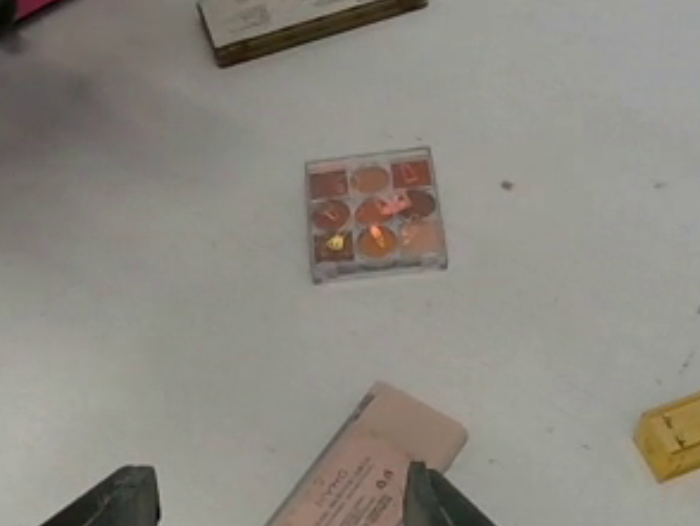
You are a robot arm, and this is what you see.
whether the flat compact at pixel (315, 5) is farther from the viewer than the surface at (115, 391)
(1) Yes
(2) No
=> 1
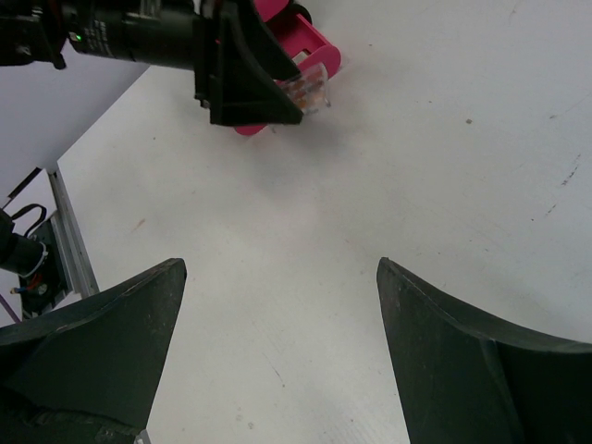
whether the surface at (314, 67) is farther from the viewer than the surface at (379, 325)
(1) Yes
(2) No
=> 1
